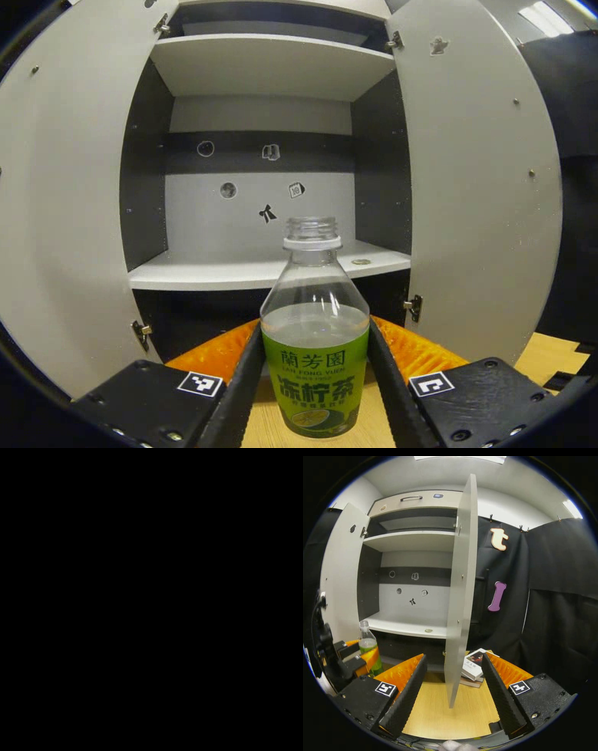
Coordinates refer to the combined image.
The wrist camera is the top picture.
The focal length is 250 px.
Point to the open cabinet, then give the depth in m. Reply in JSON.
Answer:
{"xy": [264, 62], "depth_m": 0.400}

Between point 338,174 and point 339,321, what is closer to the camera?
point 339,321

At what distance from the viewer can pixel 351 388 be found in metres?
0.116

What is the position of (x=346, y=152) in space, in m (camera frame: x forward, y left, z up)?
(0.646, -0.128, 0.223)

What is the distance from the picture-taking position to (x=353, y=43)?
0.479 metres

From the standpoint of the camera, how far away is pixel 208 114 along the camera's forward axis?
54.5cm

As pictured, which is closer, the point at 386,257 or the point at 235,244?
the point at 386,257

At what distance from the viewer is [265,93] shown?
55.9cm

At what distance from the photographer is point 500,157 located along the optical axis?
213 mm

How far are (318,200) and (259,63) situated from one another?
407 mm

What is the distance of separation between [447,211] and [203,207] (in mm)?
522

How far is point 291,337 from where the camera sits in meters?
0.112

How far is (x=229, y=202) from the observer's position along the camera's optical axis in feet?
1.941

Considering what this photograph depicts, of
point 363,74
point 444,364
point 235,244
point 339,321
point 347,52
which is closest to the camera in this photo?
point 444,364

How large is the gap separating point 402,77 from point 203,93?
46.9cm

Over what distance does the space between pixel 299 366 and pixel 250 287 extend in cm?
25.7

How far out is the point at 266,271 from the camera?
0.404 m

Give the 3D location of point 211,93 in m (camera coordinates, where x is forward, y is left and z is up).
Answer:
(0.519, 0.234, 0.369)
